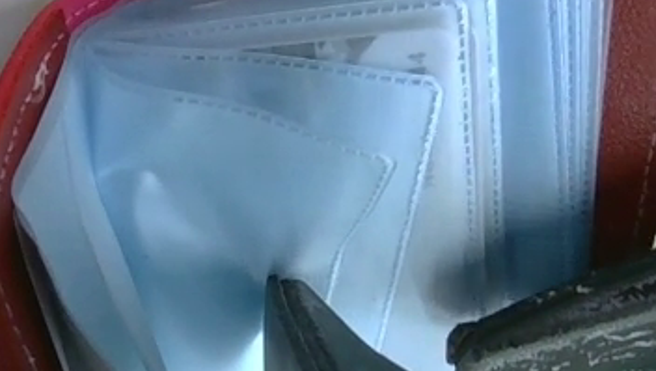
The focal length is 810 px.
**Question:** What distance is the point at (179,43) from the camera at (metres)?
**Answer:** 0.118 m

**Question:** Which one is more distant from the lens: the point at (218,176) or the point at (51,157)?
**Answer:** The point at (218,176)

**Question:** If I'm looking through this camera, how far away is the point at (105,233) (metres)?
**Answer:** 0.114 m

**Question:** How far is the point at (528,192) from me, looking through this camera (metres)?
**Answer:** 0.140 m

